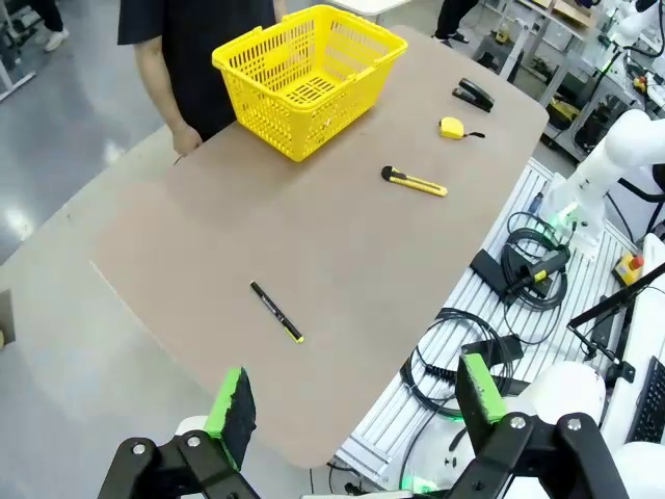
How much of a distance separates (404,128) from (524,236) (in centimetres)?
43.5

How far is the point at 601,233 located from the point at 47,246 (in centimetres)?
238.3

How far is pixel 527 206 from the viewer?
989 mm

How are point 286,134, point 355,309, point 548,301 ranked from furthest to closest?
point 548,301 > point 286,134 > point 355,309

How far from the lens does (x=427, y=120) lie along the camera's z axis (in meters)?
0.89

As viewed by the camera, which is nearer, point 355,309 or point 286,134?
point 355,309

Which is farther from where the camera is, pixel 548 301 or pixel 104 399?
pixel 104 399

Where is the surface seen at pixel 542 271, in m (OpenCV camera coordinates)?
(0.528, 0.048, 0.833)

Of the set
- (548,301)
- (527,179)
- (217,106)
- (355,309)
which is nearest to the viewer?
(355,309)

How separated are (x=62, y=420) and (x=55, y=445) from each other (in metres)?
0.12

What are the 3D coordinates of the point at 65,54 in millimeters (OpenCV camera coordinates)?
(-2244, -1680, 2303)

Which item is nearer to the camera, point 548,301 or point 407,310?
point 407,310

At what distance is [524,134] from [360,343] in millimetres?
755

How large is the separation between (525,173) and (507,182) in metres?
0.30

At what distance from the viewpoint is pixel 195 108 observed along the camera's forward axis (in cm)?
92.0

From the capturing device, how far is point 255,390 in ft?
1.83

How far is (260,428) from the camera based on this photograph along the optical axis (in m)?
0.53

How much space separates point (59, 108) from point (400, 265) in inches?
103.22

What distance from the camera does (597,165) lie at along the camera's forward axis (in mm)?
795

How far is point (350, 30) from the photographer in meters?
0.78

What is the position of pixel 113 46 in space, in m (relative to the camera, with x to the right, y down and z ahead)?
(-1.760, -1.676, 2.374)

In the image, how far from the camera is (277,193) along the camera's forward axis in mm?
731

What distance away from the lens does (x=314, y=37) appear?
81.7cm
